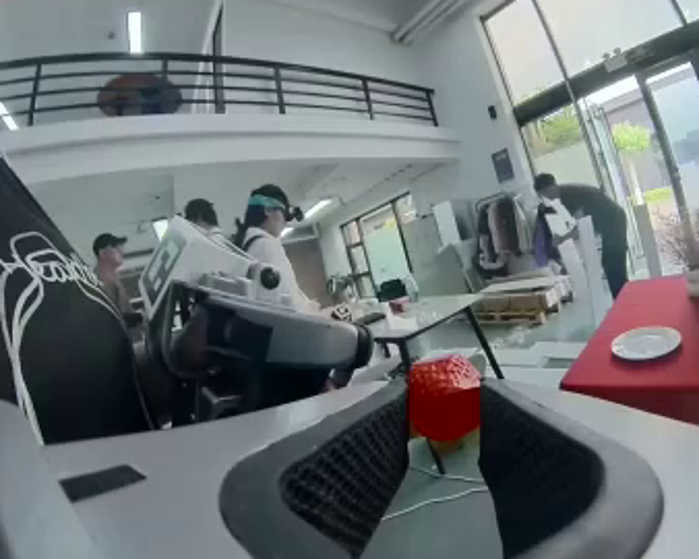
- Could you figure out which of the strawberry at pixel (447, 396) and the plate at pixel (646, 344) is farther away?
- The plate.
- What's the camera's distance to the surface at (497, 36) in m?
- 3.40 m.
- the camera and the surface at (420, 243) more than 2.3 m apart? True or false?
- True.
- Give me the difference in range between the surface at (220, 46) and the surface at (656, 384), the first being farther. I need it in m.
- 2.79 m.
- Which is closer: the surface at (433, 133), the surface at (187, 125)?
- The surface at (187, 125).
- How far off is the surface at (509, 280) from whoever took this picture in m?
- 3.69 m.
